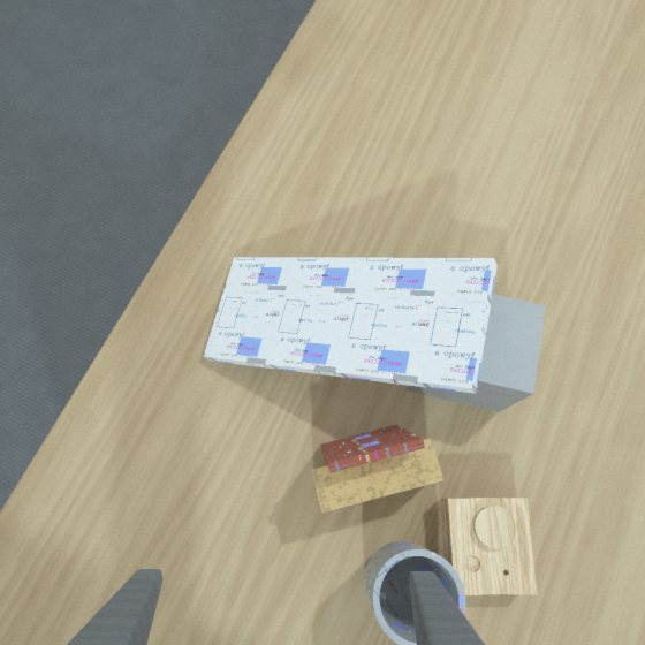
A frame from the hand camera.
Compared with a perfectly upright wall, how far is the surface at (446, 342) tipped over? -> approximately 63 deg
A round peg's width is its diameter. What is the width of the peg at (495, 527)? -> approximately 3.3 centimeters
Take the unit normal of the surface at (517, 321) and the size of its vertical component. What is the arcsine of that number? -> approximately 90 deg
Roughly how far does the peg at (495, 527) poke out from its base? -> approximately 0.8 centimeters
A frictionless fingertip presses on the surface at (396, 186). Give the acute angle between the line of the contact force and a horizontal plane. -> approximately 90 deg
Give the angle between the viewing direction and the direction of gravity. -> approximately 17 deg
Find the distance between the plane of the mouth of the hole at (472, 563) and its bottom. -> approximately 0.4 centimeters
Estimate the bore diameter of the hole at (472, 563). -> approximately 1.3 centimeters
